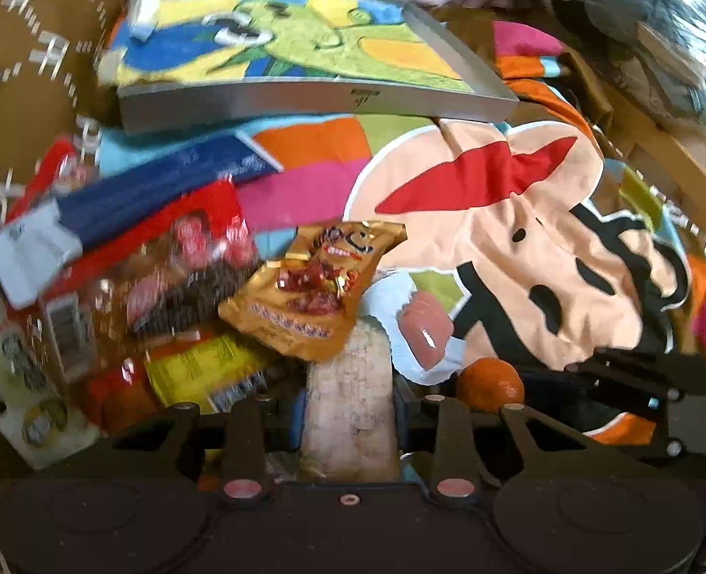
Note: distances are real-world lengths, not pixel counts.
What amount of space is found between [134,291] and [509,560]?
0.511 feet

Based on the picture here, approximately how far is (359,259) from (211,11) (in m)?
0.334

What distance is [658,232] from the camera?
0.947 ft

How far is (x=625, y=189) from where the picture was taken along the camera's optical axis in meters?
0.337

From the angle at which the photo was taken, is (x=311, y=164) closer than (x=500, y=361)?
No

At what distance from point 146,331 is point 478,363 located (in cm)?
16.0

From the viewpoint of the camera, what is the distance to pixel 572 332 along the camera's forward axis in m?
0.255

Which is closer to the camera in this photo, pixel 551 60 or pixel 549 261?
pixel 549 261

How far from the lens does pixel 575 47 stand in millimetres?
418

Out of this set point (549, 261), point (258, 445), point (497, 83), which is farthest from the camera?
point (497, 83)

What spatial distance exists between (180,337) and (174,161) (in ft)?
0.307

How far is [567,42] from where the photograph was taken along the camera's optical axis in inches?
16.73

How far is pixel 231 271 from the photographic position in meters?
0.171

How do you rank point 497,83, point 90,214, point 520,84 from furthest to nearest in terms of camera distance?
point 520,84 > point 497,83 > point 90,214

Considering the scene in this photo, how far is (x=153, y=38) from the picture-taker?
0.232 m

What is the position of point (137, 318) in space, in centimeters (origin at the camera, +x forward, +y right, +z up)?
(13.1, -8.9, -1.3)

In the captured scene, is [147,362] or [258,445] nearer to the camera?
[258,445]

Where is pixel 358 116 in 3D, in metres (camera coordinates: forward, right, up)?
(0.261, 0.004, 0.132)

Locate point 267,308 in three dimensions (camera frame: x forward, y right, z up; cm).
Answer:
(16.0, -3.8, -0.9)

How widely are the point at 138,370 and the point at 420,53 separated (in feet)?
1.386

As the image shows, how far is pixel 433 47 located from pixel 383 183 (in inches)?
10.73

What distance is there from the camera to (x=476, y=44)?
0.364 metres

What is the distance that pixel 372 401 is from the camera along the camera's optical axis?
0.401 ft
